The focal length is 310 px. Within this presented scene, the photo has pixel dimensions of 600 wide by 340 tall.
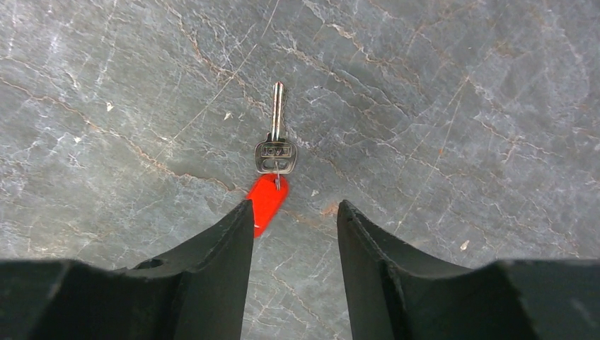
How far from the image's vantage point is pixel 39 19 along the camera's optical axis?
13.2 cm

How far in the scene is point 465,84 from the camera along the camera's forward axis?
19.2cm

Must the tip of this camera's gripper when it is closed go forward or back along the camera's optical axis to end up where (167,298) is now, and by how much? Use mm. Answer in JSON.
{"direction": "back", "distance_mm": 99}

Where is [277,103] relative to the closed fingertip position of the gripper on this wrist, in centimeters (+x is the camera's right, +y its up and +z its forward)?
(-1.0, 5.4, 2.0)

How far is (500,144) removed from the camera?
0.711 feet

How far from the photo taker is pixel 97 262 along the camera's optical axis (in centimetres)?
18.1

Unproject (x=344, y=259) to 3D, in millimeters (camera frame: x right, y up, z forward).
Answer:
(19, -36, 125)

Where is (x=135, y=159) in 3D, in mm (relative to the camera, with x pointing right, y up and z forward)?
(-88, 6, 164)

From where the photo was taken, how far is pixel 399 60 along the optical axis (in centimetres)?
17.6

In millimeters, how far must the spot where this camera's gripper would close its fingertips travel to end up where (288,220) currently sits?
54

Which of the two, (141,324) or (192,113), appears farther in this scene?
(192,113)

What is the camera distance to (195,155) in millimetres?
170

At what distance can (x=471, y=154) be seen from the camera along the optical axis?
0.703 ft

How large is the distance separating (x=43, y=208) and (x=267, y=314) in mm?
157

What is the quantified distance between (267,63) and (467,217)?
191mm

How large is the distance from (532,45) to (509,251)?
0.558 feet

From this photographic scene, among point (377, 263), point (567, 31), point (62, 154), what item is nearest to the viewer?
point (377, 263)

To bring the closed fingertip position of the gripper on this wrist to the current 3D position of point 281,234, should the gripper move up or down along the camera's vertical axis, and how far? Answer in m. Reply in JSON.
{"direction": "down", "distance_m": 0.026}

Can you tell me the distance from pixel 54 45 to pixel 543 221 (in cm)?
35.7

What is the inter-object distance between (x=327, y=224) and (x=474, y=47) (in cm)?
14.4

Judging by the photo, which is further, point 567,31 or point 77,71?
point 567,31

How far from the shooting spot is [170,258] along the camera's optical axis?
78 mm

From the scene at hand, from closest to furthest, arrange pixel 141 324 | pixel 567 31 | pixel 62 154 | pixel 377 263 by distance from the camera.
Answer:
pixel 141 324
pixel 377 263
pixel 62 154
pixel 567 31

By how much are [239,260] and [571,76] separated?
9.85 inches

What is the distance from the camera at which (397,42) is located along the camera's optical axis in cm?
17.2

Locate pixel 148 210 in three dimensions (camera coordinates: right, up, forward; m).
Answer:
(-0.087, -0.023, 0.176)
